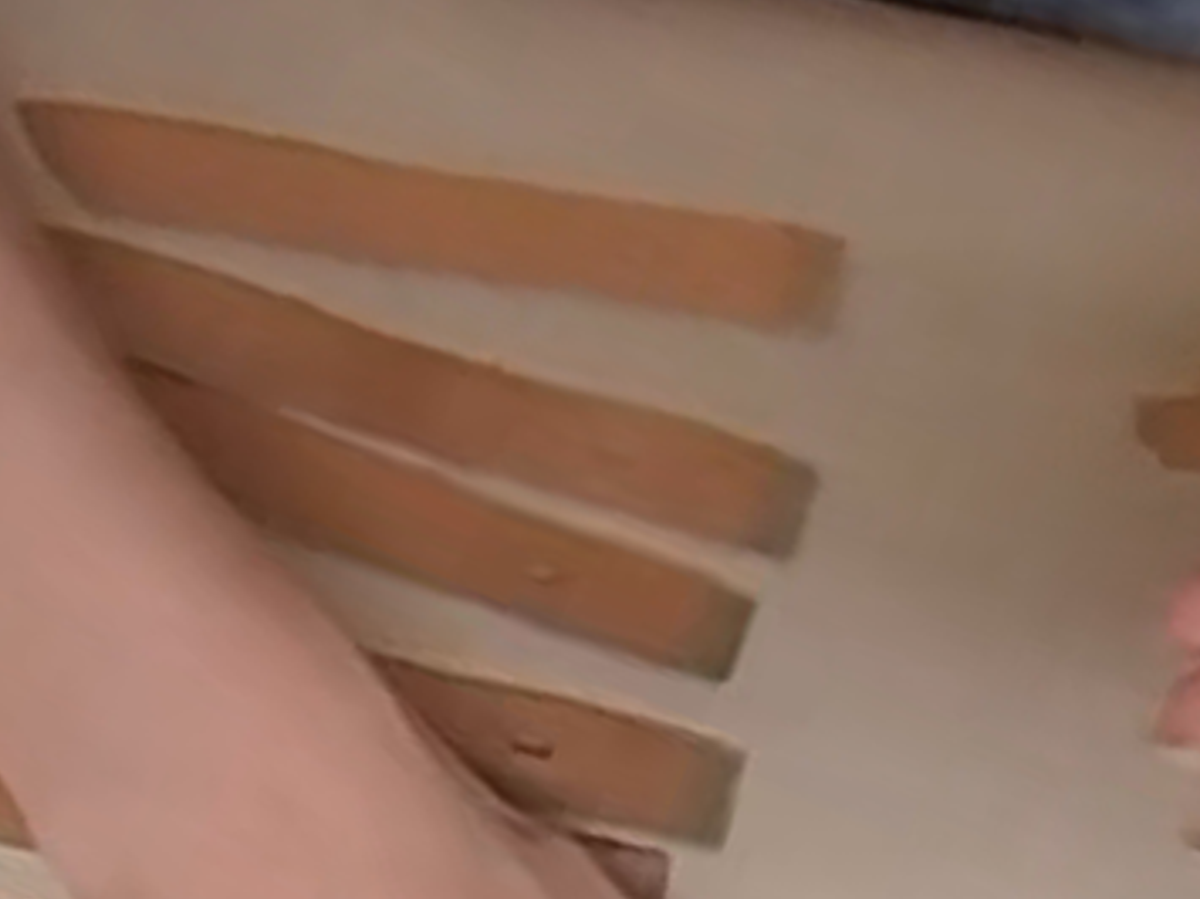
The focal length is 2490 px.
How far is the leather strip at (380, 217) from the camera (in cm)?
38.8
